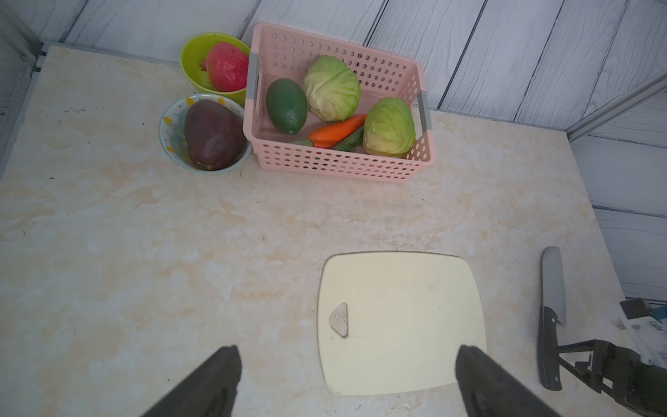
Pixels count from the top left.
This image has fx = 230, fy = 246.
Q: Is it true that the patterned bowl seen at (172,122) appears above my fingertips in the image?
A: yes
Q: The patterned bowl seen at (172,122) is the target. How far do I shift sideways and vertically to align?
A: left: 231 millimetres and up: 48 millimetres
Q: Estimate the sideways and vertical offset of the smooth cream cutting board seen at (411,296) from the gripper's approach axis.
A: right: 121 millimetres and down: 198 millimetres
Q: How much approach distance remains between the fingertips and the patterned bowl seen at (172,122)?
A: roughly 283 millimetres
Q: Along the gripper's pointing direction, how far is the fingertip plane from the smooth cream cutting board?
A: roughly 224 millimetres
